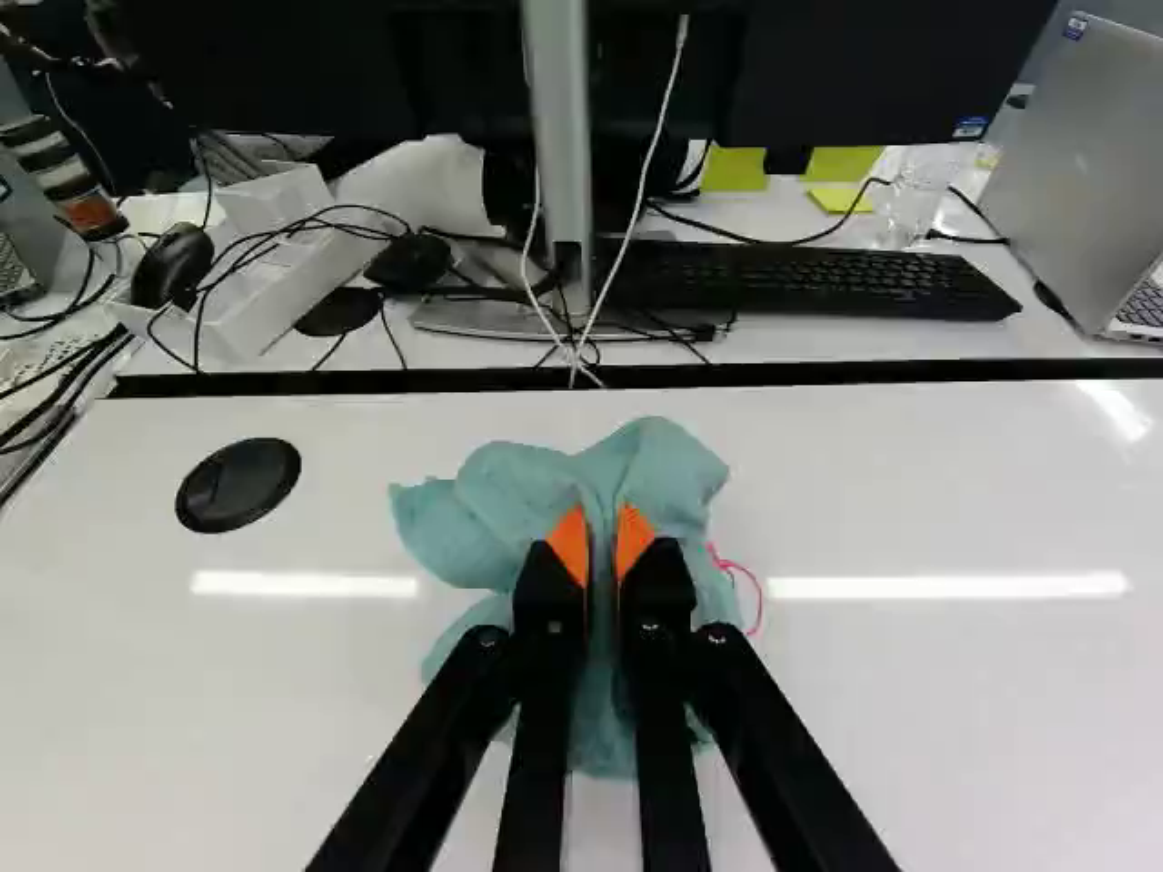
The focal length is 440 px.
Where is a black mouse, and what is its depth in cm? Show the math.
Location: (171, 271)
Edge pixels: (153, 308), (195, 225)
Size in the image = √((195 − 153)² + (308 − 225)²) = 93 px
Physical size ≈ 9.3 cm
Distance from the camera = focal length × physical size ÷ size in the image = 440 × 9.3 ÷ 93 = 44.0 cm
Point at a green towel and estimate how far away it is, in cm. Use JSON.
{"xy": [469, 527], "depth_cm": 20.1}
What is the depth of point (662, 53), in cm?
34.2
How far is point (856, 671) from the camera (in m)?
0.26
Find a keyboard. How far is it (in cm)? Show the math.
Location: (696, 277)
Edge pixels: (617, 274), (997, 286)
Size in the image = √((997 − 617)² + (286 − 274)²) = 380 px
Physical size ≈ 41.0 cm
Distance from the camera = focal length × physical size ÷ size in the image = 440 × 41.0 ÷ 380 = 47.5 cm
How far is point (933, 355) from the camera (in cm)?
42.2
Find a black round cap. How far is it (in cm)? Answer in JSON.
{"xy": [248, 476], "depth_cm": 34.2}
